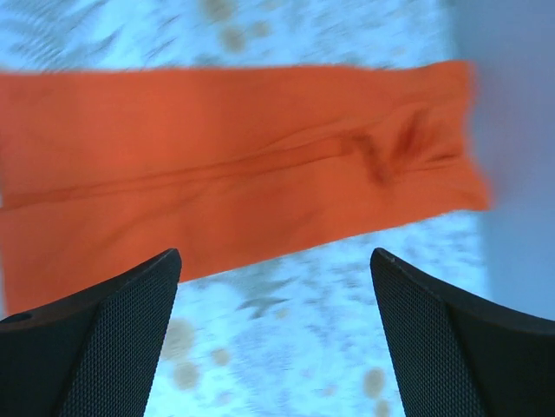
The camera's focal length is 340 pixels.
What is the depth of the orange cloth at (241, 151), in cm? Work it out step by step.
Physical span: about 22.1 cm
Opposite edges: (239, 70), (245, 264)
Span in the image = sqrt((245 - 239)^2 + (264 - 70)^2) = 194 px
Distance from the camera = focal length * physical span / span in the image = 340 * 22.1 / 194 = 38.7 cm
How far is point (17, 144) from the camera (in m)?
0.306
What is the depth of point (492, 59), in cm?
49.9
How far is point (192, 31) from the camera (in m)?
0.375
